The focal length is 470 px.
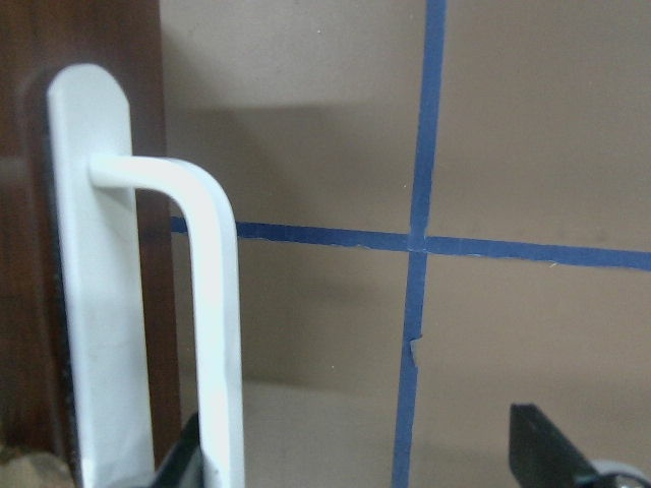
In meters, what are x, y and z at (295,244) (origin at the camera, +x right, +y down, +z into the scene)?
(-0.021, 0.002, 0.270)

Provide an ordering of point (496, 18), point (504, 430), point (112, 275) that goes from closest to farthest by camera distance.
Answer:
1. point (112, 275)
2. point (496, 18)
3. point (504, 430)

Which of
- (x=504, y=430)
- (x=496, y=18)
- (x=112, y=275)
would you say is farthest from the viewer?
(x=504, y=430)

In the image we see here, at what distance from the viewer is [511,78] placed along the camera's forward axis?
238mm

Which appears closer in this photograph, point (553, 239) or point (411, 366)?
point (553, 239)

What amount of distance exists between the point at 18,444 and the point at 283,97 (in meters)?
0.20

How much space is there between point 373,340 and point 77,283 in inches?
6.86

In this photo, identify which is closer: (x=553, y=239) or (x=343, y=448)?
(x=553, y=239)

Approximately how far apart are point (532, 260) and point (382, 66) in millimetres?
129

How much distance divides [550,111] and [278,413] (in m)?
0.23

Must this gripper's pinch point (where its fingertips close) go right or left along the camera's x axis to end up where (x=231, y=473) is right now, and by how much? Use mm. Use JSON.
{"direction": "left", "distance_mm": 38}

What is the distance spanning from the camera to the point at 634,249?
23.8cm

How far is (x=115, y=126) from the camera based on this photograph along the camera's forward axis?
13.9 cm

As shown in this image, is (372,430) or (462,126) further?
(372,430)

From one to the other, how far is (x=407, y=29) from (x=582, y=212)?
0.13 m

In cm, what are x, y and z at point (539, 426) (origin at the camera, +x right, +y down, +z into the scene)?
(5.7, 5.0, 12.8)

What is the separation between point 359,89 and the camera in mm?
252

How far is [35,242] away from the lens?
0.411ft

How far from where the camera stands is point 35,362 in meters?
0.13

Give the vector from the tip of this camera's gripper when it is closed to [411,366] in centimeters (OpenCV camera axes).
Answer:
(3.5, 1.1, 10.8)

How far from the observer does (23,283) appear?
12.4 centimetres

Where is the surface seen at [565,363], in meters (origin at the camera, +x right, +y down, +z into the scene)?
(0.125, 0.066, 0.252)

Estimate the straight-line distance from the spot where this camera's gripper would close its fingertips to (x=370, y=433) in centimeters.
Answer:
13.0

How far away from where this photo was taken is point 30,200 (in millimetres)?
123

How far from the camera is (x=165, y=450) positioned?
0.568 ft

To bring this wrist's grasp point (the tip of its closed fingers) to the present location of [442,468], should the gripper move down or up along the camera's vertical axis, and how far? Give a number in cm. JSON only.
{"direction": "down", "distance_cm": 7.2}

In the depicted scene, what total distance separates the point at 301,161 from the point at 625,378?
20.9cm
